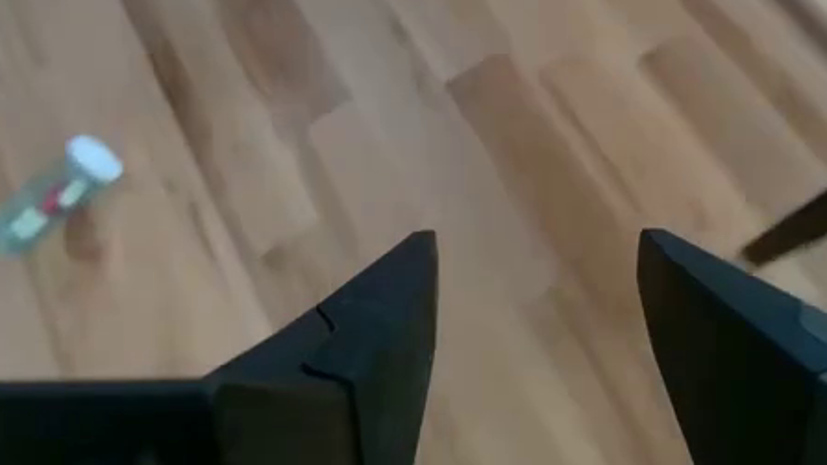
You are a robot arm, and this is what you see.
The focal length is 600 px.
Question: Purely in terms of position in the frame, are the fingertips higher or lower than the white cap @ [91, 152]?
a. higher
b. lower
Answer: b.

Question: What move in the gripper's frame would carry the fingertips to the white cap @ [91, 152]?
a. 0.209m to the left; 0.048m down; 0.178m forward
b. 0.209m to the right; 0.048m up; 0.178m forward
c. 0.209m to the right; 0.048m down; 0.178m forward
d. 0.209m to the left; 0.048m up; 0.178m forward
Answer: a.

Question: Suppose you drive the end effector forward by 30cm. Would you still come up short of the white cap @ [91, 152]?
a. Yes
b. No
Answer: b.

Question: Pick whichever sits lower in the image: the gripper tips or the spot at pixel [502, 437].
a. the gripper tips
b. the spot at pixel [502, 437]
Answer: b.

